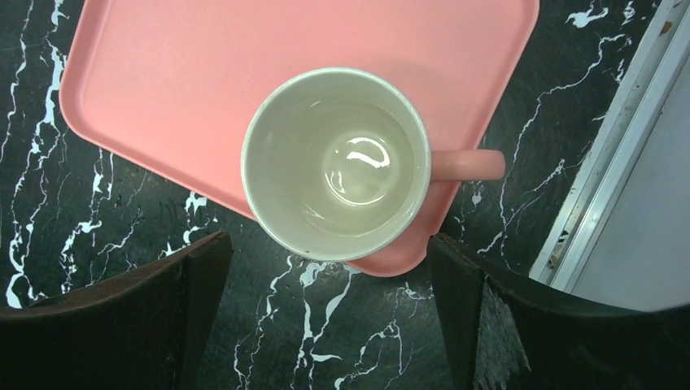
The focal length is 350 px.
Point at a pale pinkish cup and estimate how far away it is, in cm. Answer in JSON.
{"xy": [341, 164], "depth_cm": 23.6}
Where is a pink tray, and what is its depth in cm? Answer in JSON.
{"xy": [178, 62], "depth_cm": 26.7}
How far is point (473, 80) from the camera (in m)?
0.232
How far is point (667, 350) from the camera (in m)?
0.044
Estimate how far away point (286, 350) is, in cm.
27.1
